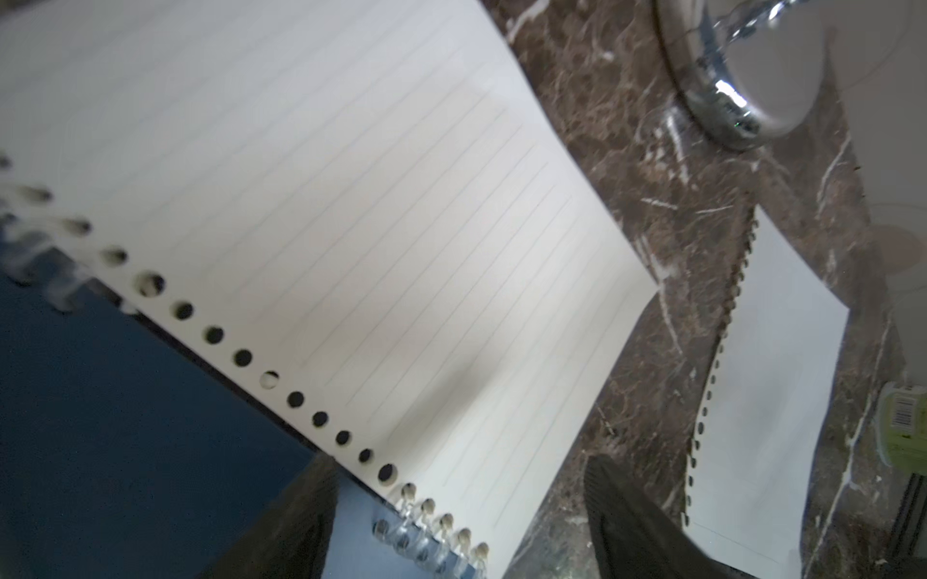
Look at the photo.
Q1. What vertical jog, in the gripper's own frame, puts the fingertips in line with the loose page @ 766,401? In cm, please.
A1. The gripper's vertical error to the loose page @ 766,401, expressed in its own frame, is 7.4 centimeters down.

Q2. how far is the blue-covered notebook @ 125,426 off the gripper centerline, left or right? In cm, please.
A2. Seen from the wrist camera, the blue-covered notebook @ 125,426 is offset from the fingertips by 9.0 centimeters left.

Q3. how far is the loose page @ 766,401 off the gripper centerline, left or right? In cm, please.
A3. Seen from the wrist camera, the loose page @ 766,401 is offset from the fingertips by 20.7 centimeters right.

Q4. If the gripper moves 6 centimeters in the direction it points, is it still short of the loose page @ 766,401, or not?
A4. yes

